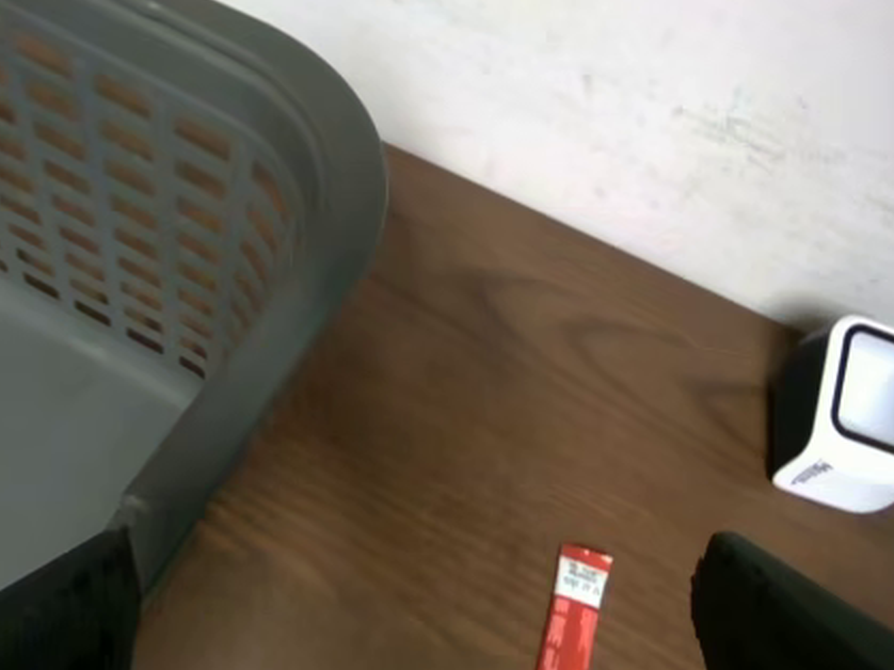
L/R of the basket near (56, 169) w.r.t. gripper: Left
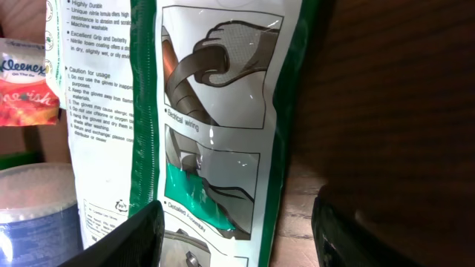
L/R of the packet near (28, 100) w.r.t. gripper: Left
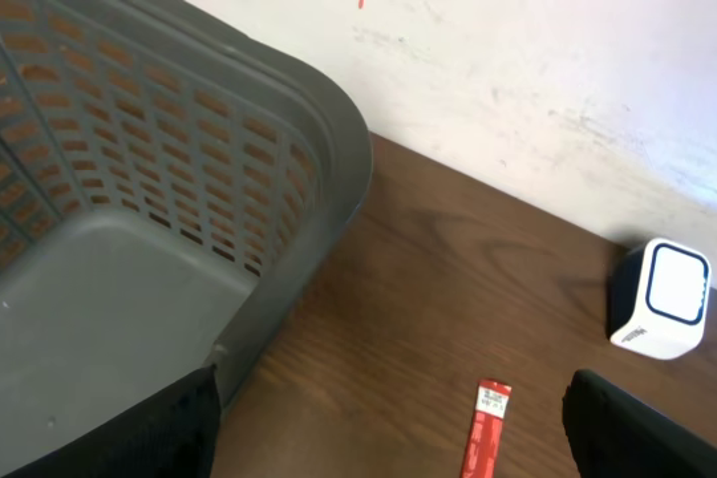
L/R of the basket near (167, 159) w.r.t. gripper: Left
